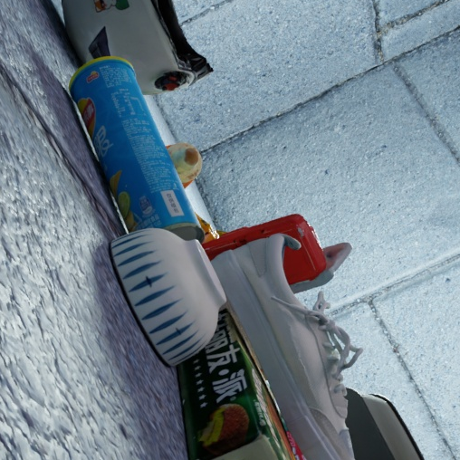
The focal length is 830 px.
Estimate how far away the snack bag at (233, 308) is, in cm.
117.3
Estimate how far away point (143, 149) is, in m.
0.792
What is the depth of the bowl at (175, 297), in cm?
68.9
